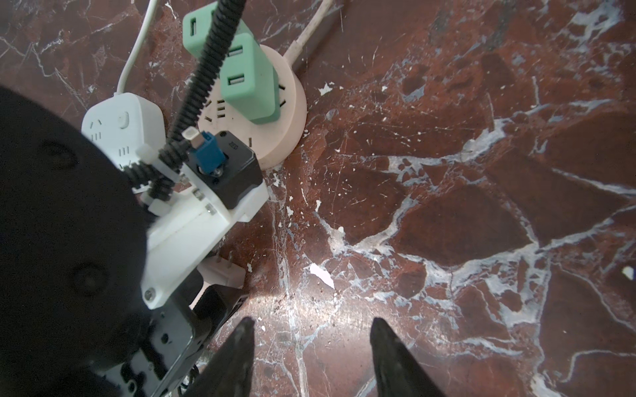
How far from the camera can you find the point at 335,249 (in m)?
0.20

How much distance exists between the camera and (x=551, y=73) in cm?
15.8

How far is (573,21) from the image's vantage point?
155 millimetres

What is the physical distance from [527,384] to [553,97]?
0.19m

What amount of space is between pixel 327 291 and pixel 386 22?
22.6 centimetres

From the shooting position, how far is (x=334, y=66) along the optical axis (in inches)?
8.08

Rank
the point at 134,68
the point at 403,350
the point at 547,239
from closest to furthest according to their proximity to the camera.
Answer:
the point at 403,350 < the point at 547,239 < the point at 134,68

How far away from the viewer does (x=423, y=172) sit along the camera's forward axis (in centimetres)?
18.0

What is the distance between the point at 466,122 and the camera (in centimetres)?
17.2

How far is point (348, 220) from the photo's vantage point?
0.20 m

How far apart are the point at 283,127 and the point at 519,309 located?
217 millimetres

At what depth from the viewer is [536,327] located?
0.511 feet

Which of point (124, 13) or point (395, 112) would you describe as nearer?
point (395, 112)

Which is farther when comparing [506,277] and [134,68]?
[134,68]

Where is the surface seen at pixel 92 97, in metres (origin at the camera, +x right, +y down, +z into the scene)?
(-0.294, -0.131, 0.304)

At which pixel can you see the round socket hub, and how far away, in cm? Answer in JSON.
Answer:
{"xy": [291, 131], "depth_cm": 19.1}

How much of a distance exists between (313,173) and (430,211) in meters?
0.10

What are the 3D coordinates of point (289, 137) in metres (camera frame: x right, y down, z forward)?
(-0.017, -0.050, 0.193)
